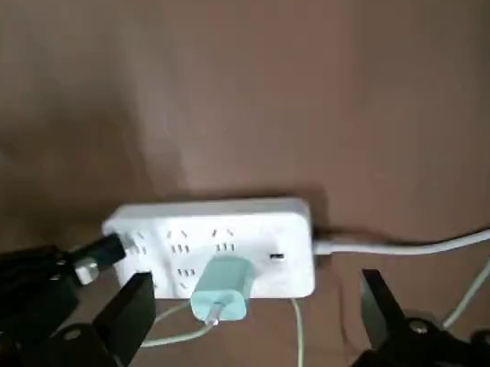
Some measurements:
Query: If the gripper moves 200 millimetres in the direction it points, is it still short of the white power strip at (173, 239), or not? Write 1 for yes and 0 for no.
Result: 0
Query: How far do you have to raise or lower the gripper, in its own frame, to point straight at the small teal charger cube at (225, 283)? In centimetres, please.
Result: 6.2 centimetres down
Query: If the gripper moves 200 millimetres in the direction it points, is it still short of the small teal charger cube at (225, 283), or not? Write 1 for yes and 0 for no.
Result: 0
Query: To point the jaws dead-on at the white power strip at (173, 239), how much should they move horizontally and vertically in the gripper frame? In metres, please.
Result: 0.085 metres left and 0.039 metres down
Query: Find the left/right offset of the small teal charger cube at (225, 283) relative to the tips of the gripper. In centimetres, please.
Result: 3.4 centimetres left
